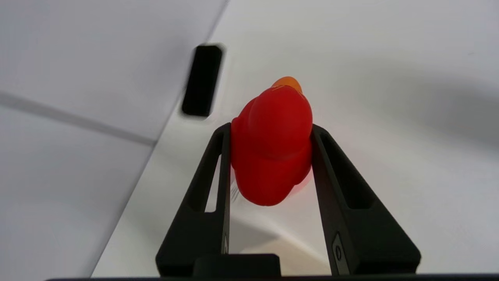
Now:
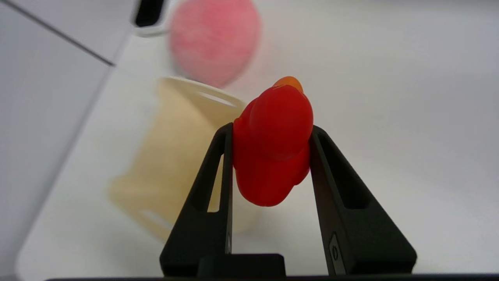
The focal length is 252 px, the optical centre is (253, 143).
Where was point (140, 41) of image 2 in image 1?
[183, 126]
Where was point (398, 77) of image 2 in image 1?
[452, 225]
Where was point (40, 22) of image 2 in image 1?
[97, 128]
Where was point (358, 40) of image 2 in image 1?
[413, 177]
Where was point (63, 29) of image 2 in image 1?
[115, 127]
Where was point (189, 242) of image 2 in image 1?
on the gripper
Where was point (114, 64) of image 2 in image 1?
[155, 145]
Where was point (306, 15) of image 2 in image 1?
[359, 138]
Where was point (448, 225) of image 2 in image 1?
out of view
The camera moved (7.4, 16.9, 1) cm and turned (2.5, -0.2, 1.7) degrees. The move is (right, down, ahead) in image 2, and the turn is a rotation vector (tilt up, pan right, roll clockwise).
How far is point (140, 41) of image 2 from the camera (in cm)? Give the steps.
Match in image 1: (183, 126)
Lens distortion: small
With the camera's turn undone = (183, 126) rotated by (-2.5, 0.2, -1.7) degrees = (184, 139)
Shift in y = 139 - 41 = 98 px
Pixels from centre = 139 - 143 = -4 px
Depth = (focal length * move down - pixels from centre * move ahead) / shift = (252 * 16.9 - (-4) * 1) / 98 = (4258.8 - (-4)) / 98 = 4262.8 / 98 = 43.5 cm
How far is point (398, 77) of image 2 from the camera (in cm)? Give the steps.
Match in image 1: (452, 225)
Lens distortion: small
With the camera's turn undone = (452, 225) rotated by (-2.5, 0.2, -1.7) degrees = (459, 231)
Shift in y = 231 - 77 = 154 px
Pixels from centre = 231 - 143 = 88 px
Depth = (focal length * move down - pixels from centre * move ahead) / shift = (252 * 16.9 - 88 * 1) / 154 = (4258.8 - 88) / 154 = 4170.8 / 154 = 27.1 cm
